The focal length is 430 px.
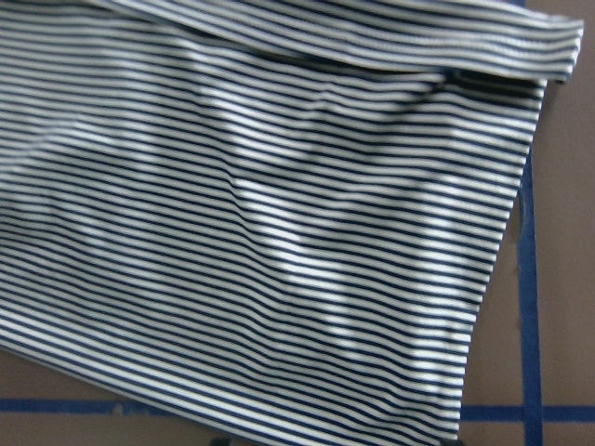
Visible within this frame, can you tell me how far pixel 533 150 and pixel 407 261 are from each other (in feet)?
0.318

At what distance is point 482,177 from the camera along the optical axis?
9.99 inches

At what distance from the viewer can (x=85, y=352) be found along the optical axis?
29.9 cm

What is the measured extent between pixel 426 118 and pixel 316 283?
0.120 meters

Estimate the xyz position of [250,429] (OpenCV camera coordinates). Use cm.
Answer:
(-3.0, 13.2, 27.2)

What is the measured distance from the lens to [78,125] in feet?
0.970

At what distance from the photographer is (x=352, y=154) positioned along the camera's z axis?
0.874ft

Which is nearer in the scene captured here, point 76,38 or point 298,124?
point 298,124

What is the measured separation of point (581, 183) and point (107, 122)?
11.81 inches

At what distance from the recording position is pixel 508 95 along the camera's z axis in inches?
9.81

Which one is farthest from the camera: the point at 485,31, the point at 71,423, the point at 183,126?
the point at 71,423

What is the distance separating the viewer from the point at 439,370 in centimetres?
26.0

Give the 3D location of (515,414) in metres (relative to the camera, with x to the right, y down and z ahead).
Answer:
(0.130, 0.116, 0.256)

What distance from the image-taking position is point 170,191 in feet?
0.937

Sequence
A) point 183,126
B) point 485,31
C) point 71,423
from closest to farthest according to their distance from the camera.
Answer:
1. point 485,31
2. point 183,126
3. point 71,423

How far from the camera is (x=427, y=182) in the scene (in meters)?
0.256

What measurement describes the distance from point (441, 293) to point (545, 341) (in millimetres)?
66

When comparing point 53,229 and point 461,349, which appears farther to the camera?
point 53,229

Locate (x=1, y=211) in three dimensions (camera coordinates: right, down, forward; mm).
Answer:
(-212, -7, 305)

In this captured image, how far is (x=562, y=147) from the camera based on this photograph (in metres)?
0.247

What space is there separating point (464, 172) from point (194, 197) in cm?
16.9

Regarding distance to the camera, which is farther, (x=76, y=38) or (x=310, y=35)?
(x=76, y=38)

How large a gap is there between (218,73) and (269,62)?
1.33 inches
